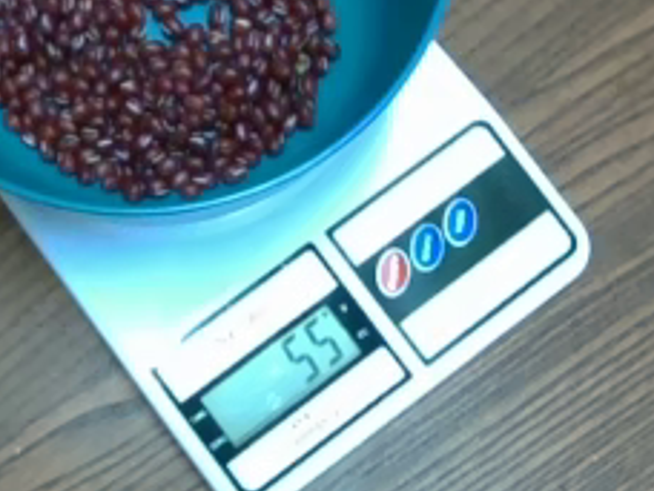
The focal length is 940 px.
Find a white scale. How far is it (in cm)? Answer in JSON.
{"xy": [291, 308], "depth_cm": 30.7}
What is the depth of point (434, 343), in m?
0.308
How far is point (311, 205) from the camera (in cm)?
31.1
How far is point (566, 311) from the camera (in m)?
0.324
